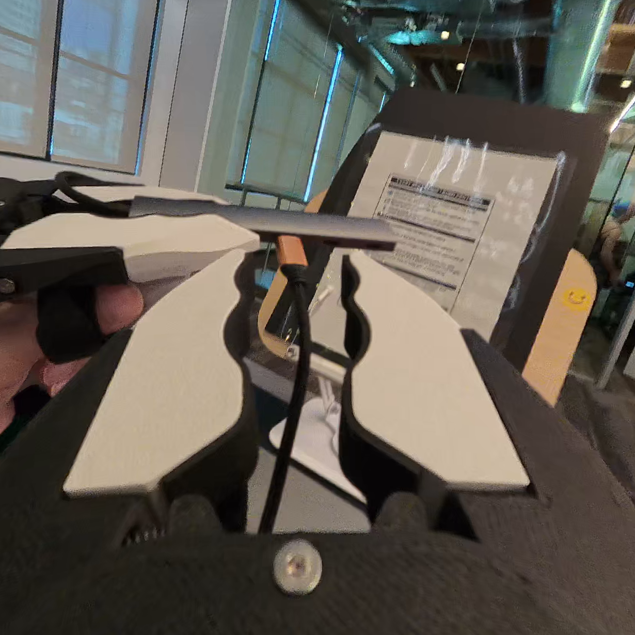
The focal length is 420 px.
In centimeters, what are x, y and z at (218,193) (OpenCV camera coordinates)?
(-91.1, -114.1, 362.9)

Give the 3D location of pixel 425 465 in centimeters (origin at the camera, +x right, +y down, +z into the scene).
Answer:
(1.7, 2.3, 6.9)

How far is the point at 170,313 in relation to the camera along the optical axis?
0.323 ft

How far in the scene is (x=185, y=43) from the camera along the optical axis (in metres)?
3.067

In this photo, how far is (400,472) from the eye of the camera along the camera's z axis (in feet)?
0.230

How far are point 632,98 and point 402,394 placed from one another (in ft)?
17.360

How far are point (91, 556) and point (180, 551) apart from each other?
0.52 inches

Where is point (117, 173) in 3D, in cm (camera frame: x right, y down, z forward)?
(-157.2, -114.1, 308.8)

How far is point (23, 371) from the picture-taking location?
171 mm

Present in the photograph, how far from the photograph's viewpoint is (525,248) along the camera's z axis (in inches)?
17.41

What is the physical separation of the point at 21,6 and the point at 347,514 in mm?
3207

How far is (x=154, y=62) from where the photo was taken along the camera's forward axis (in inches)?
117.44

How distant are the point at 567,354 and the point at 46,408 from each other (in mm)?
455

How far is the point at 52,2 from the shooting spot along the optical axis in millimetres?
2318

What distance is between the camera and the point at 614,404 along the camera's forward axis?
3.272m

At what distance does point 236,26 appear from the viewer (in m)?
3.157
